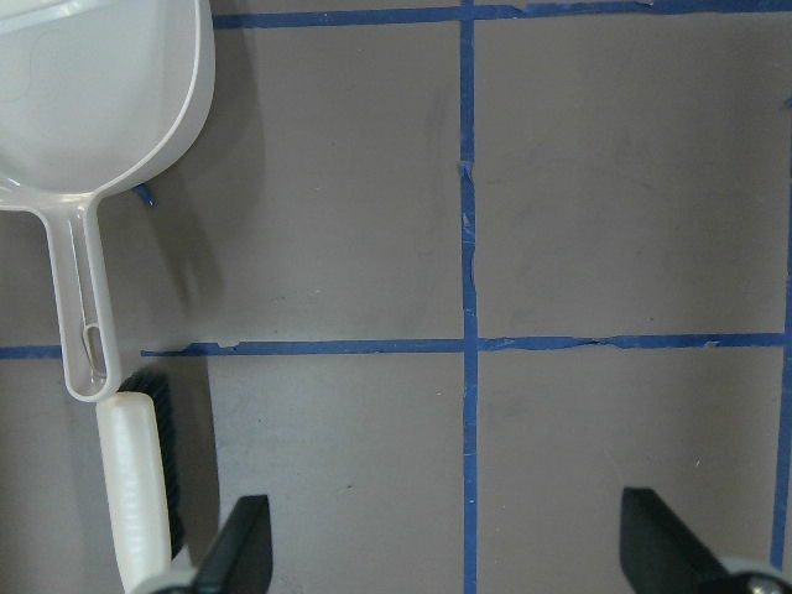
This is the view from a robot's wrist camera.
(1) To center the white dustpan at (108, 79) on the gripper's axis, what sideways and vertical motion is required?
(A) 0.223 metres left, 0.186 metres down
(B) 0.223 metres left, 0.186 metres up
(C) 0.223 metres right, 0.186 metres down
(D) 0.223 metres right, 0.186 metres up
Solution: (B)
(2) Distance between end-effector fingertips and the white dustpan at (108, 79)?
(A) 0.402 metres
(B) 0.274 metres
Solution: (A)
